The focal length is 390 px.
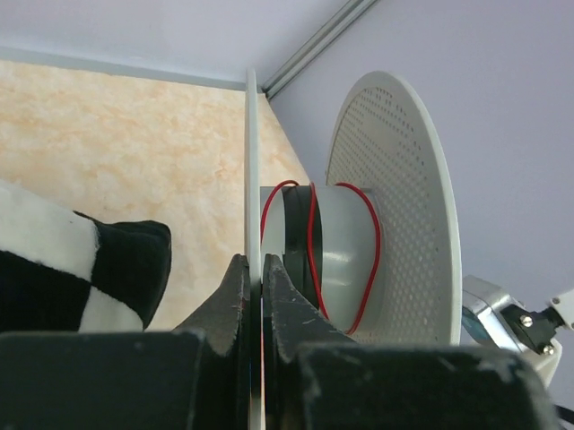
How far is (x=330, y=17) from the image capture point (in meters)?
0.755

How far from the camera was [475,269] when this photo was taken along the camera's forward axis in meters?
0.718

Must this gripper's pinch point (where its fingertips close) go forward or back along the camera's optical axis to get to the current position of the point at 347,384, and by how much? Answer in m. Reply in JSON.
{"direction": "back", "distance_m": 0.117}

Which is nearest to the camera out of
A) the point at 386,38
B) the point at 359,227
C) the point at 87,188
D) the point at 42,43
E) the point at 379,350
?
the point at 379,350

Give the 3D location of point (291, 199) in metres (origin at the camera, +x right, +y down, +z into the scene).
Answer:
(0.002, -0.007, 0.182)

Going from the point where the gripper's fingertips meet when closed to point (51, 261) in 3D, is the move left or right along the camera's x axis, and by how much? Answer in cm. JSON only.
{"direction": "left", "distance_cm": 12.1}

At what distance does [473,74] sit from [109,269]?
25.92 inches

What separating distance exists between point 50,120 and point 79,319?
326 mm

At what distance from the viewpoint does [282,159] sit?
0.757 meters

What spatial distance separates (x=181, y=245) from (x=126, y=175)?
0.112 meters

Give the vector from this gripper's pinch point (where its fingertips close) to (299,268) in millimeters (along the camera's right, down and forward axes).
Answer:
(16, 5, 28)

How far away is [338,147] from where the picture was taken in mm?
237

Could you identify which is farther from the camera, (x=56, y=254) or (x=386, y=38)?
(x=386, y=38)

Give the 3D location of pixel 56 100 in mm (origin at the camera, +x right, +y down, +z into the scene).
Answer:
(-282, -140, 451)

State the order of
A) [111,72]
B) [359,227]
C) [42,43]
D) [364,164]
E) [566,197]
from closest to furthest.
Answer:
[359,227] → [364,164] → [42,43] → [111,72] → [566,197]

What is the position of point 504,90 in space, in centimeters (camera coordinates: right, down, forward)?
(35.0, -20.2, 64.8)

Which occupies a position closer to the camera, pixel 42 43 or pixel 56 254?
pixel 56 254

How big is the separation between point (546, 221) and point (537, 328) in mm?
513

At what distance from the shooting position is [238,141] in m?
0.680

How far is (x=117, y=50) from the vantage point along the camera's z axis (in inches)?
21.79

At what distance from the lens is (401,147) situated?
0.160 m

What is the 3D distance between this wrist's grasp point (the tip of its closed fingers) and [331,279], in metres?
0.044

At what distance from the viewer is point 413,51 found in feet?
2.337

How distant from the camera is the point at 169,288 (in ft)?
1.469

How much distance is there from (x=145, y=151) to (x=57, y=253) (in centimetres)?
32.8

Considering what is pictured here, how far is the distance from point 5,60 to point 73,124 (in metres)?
0.103

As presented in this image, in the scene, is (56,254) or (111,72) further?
(111,72)
